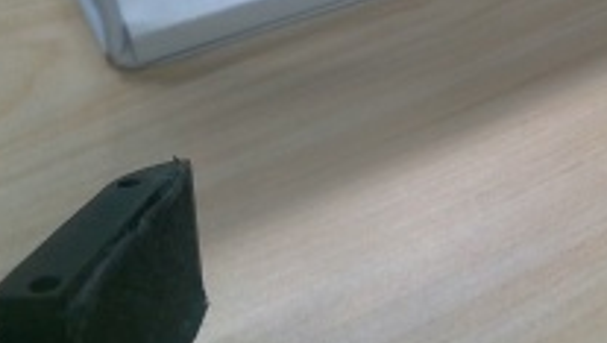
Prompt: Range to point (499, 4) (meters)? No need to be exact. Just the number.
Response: 0.19

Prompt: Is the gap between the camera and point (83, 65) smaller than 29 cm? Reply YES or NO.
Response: YES

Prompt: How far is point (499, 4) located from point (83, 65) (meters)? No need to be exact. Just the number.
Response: 0.12

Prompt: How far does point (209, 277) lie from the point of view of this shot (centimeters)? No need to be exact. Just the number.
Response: 14

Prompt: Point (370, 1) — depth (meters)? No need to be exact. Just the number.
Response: 0.18

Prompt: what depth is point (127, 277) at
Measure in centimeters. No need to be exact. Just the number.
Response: 8

